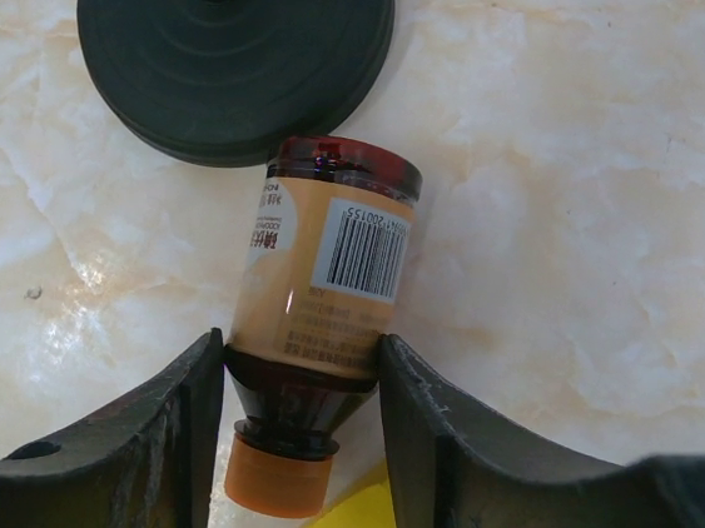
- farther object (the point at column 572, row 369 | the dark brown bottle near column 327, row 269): the point at column 572, row 369
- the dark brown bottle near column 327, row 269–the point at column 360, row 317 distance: 0.015 meters
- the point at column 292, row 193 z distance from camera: 0.139 meters
